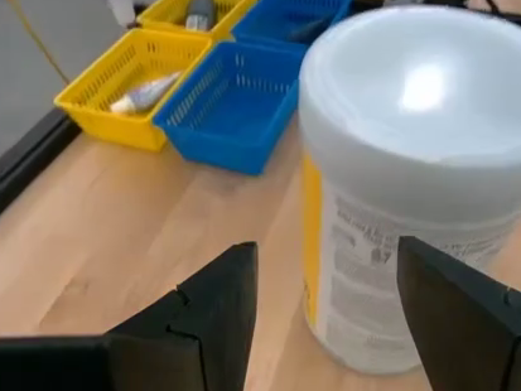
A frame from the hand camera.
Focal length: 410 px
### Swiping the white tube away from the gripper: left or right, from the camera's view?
left

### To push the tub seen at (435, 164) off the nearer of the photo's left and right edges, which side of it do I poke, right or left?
left

